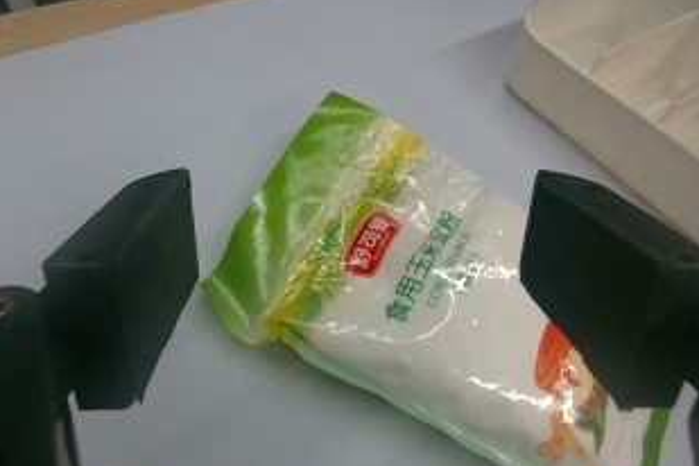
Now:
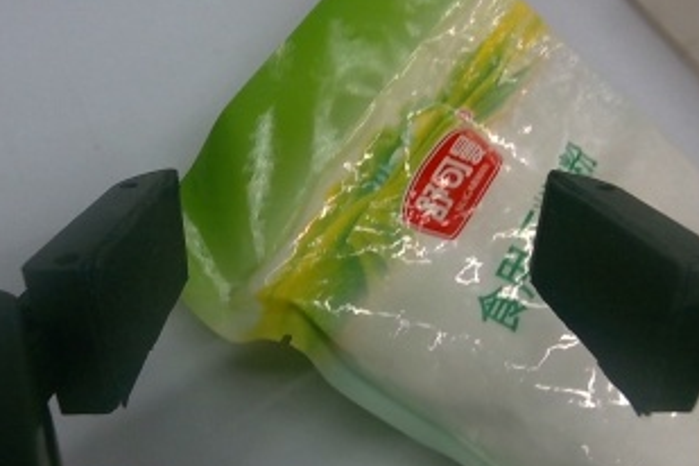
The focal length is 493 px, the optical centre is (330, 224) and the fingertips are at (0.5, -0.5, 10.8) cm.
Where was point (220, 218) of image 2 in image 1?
[241, 281]
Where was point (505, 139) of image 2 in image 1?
[403, 213]
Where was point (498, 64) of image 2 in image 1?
[395, 169]
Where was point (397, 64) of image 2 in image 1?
[334, 179]
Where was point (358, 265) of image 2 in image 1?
[317, 297]
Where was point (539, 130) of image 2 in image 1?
[423, 205]
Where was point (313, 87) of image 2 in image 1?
[285, 201]
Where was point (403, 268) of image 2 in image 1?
[342, 296]
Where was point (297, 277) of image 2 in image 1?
[285, 307]
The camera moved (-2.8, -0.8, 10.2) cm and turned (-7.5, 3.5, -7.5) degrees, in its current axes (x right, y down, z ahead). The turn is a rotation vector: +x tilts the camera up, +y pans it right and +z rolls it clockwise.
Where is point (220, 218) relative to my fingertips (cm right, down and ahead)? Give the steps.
In image 1: (241, 281)
Lens distortion: small
Corrected for the turn = (241, 281) rotated by (7.5, -3.5, 7.5) degrees = (208, 203)
Shift in y = 203 - 218 = -15 px
Pixels from centre = 203 - 224 = -21 px
Depth = (focal length * move down - pixels from centre * move ahead) / shift = (493 * (-0.8) - (-21) * 10.2) / (-15) = (-394.4 - (-214.2)) / (-15) = -180.2 / (-15) = 12.0 cm
Right of the camera = (x - centre x) * depth / focal length = (220 - 330) * 12.0 / 493 = -2.7 cm
Down from the camera = (y - centre y) * depth / focal length = (218 - 224) * 12.0 / 493 = -0.1 cm
From the fingertips = (right, down, depth) - fingertips = (-2.7, -0.1, 12.0) - (0.5, -0.5, 10.8) = (-3.2, 0.4, 1.2) cm
Between the fingers? maybe
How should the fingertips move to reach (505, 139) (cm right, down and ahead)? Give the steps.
In image 1: (403, 213)
Lens distortion: small
Corrected for the turn = (403, 213) rotated by (7.5, -3.5, 7.5) degrees = (378, 156)
Shift in x = 378 - 505 = -127 px
Pixels from centre = 378 - 330 = 48 px
Depth = (focal length * move right - pixels from centre * move ahead) / shift = (493 * (-2.8) - 48 * 10.2) / (-127) = (-1380.4 - 489.6) / (-127) = -1870 / (-127) = 14.7 cm
Right of the camera = (x - centre x) * depth / focal length = (505 - 330) * 14.7 / 493 = 5.2 cm
Down from the camera = (y - centre y) * depth / focal length = (139 - 224) * 14.7 / 493 = -2.5 cm
From the fingertips = (right, down, depth) - fingertips = (5.2, -2.5, 14.7) - (0.5, -0.5, 10.8) = (4.7, -2.0, 3.9) cm
Between the fingers? no
